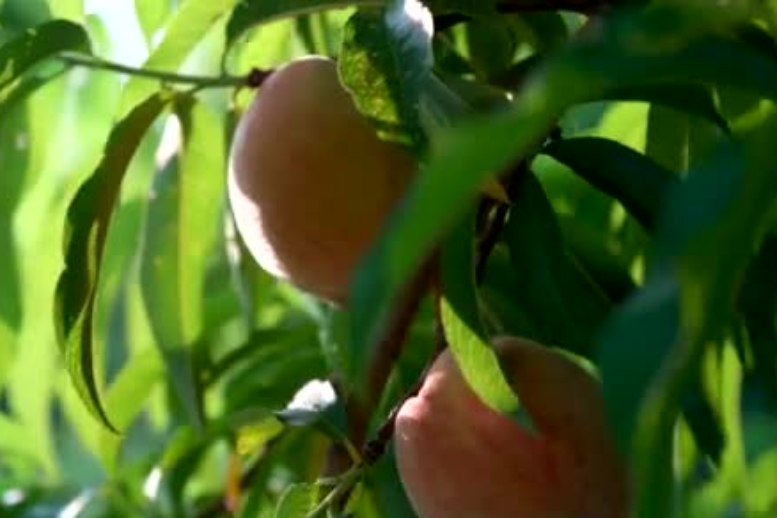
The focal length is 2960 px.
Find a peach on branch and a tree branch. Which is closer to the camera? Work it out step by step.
Peach on branch: at (313, 178), depth ≈ 79.9 cm
Tree branch: at (107, 62), depth ≈ 90.4 cm
Compare the depths: 79.9 < 90.4
Answer: peach on branch
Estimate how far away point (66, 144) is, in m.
1.10
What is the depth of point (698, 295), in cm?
57.5
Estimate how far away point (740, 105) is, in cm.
82.0
